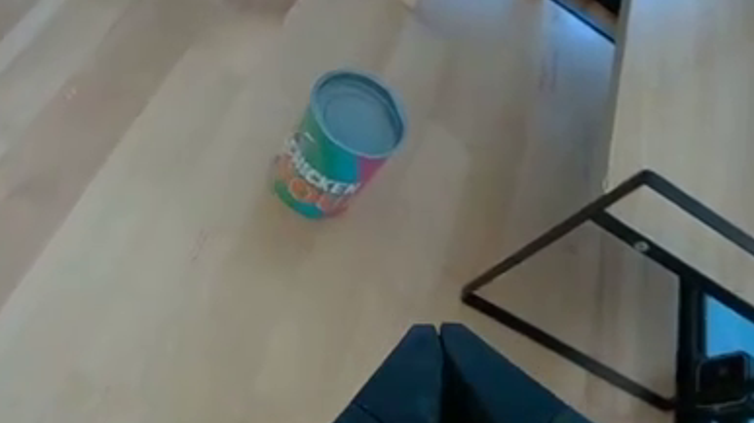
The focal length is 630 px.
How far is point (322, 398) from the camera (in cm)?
39.0
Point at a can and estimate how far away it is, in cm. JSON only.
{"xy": [343, 139], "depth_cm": 38.0}
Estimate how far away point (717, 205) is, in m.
0.401
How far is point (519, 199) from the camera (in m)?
0.540
